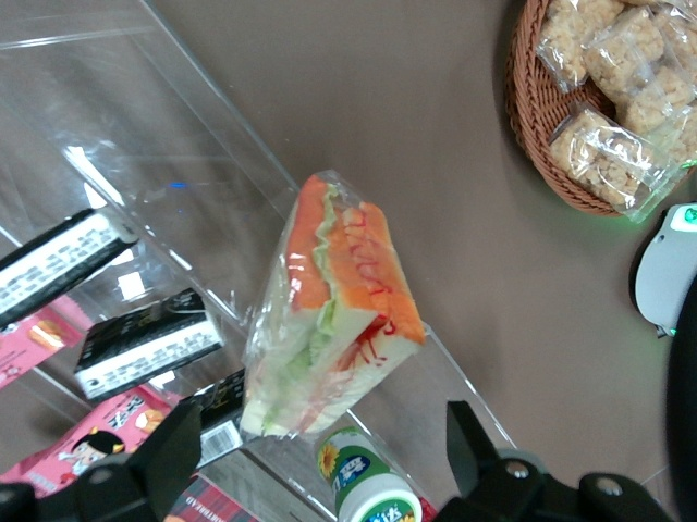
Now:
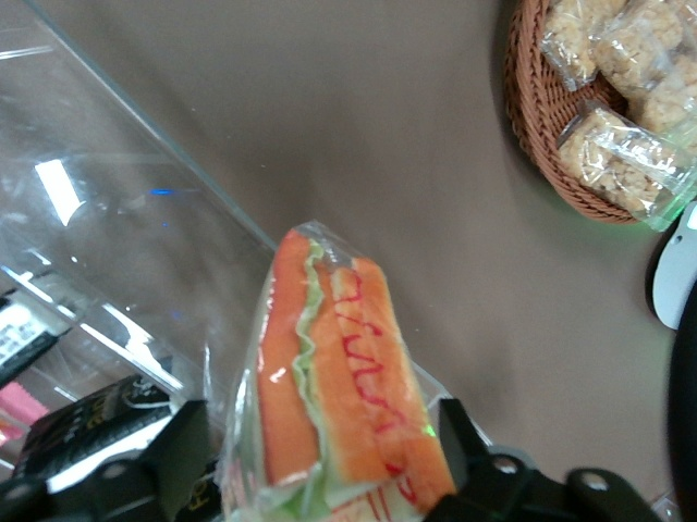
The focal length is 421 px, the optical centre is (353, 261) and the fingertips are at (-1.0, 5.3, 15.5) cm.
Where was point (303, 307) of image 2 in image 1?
[321, 221]
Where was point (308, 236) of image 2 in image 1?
[326, 180]
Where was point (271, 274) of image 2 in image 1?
[297, 202]
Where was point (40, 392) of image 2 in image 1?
[91, 313]
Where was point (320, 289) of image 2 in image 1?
[334, 215]
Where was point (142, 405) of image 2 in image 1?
[182, 311]
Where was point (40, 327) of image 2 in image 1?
[115, 234]
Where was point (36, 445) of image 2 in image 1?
[97, 337]
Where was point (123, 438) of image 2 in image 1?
[168, 334]
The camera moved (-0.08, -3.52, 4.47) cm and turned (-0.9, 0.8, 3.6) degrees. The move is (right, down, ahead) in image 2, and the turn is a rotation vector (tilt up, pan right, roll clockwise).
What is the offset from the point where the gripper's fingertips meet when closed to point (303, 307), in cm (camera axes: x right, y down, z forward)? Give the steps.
In image 1: (321, 221)
Lens distortion: small
With the camera's turn undone = (321, 221) rotated by (0.9, -0.8, -3.6) degrees = (312, 217)
Disparity in y = 217 − 307 = -90 px
Pixels from centre = 217 − 261 = -44 px
Depth = (focal length × move down − pixels from centre × move ahead) / disparity = (421 × (-3.52) − (-44) × 4.47) / (-90) = (-1481.92 − (-196.68)) / (-90) = -1285.24 / (-90) = 14.3 cm
Right of the camera = (x − centre x) × depth / focal length = (303 − 353) × 14.3 / 421 = -1.7 cm
Down from the camera = (y − centre y) × depth / focal length = (307 − 261) × 14.3 / 421 = 1.6 cm
Offset = (right, down, depth) − fingertips = (-1.7, 1.6, 14.3) − (-1.0, 5.3, 15.5) = (-0.7, -3.7, -1.2) cm
Would closing now pinch that exact spot? no
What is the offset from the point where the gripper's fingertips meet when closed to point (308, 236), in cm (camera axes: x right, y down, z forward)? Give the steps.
In image 1: (326, 180)
Lens distortion: small
With the camera's turn undone = (326, 180) rotated by (0.9, -0.8, -3.6) degrees = (315, 175)
Disparity in y = 175 − 236 = -61 px
Pixels from centre = 175 − 261 = -86 px
Depth = (focal length × move down − pixels from centre × move ahead) / disparity = (421 × (-3.52) − (-86) × 4.47) / (-61) = (-1481.92 − (-384.42)) / (-61) = -1097.5 / (-61) = 18.0 cm
Right of the camera = (x − centre x) × depth / focal length = (308 − 353) × 18.0 / 421 = -1.9 cm
Down from the camera = (y − centre y) × depth / focal length = (236 − 261) × 18.0 / 421 = -1.1 cm
Offset = (right, down, depth) − fingertips = (-1.9, -1.1, 18.0) − (-1.0, 5.3, 15.5) = (-0.9, -6.4, 2.5) cm
Would closing now pinch that exact spot? no
